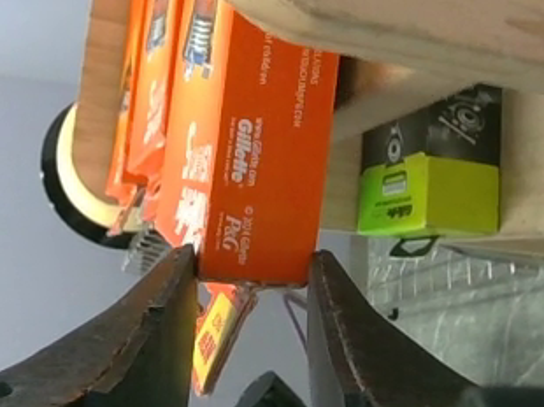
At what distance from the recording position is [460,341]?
2.759 feet

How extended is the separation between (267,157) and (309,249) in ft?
0.07

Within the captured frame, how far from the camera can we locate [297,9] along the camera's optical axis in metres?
0.10

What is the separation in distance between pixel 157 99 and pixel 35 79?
2.763 feet

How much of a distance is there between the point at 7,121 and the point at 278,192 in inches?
38.28

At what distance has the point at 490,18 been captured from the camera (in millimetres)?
111

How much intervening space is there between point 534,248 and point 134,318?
0.53 metres

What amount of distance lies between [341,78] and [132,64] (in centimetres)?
27.8

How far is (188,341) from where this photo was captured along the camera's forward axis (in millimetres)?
126

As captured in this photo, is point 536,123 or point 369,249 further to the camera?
point 369,249

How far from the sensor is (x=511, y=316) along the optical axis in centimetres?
75.2

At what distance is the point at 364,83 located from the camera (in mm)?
148

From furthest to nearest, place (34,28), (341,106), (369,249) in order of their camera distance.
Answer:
(369,249) > (34,28) > (341,106)

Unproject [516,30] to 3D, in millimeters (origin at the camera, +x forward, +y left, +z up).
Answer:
(112, -40, 29)

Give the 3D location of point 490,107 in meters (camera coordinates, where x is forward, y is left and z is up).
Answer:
(0.446, -0.143, 0.063)

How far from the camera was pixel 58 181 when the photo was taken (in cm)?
78.4

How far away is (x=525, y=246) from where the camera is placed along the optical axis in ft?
1.86

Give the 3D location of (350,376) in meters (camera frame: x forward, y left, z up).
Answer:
(0.080, -0.009, -0.020)

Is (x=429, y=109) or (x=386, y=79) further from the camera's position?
(x=429, y=109)

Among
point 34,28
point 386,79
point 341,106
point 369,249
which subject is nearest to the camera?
point 386,79

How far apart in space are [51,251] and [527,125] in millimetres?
770

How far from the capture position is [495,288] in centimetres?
78.6

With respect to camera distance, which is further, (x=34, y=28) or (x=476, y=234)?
(x=34, y=28)
